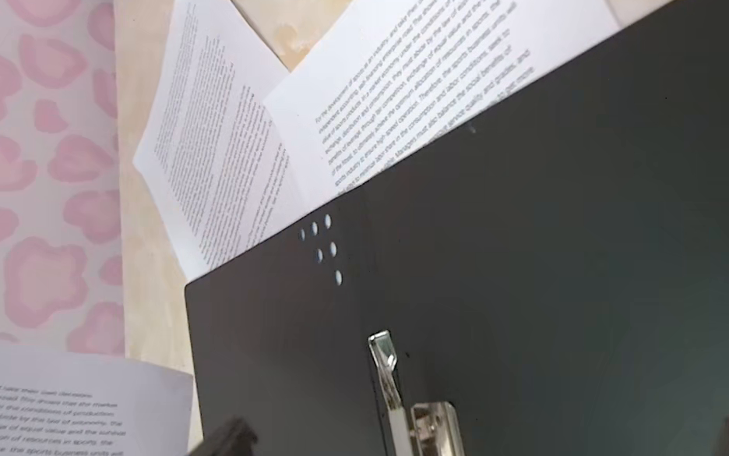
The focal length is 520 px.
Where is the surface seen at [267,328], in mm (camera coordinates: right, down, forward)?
(-57, 58, 372)

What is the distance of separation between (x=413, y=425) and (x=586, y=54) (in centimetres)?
17.3

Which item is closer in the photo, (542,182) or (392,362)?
(542,182)

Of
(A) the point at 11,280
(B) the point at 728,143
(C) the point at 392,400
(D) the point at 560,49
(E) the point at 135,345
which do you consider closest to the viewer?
(B) the point at 728,143

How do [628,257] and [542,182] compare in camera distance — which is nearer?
[628,257]

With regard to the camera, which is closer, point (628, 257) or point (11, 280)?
point (628, 257)

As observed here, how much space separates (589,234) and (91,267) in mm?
664

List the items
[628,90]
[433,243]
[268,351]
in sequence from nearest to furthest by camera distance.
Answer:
[628,90] < [433,243] < [268,351]

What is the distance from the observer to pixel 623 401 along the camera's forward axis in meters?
0.17

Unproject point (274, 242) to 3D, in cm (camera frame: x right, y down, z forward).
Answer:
(-5.2, 0.6, 35.7)

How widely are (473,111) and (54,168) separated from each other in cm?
62.1

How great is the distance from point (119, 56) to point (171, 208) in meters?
0.22

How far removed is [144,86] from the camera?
1.860ft

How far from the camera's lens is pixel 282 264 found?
35.1cm

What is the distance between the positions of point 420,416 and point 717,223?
6.22 inches

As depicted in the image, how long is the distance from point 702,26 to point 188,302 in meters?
0.43

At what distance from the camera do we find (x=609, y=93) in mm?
159

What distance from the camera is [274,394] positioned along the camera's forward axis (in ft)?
1.21

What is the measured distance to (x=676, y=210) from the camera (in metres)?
0.14

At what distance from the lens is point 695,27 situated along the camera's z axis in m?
0.13

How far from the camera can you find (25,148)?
2.226 feet

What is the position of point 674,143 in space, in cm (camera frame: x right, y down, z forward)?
(9.5, -2.3, 14.3)

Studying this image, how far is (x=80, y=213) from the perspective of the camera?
0.71m
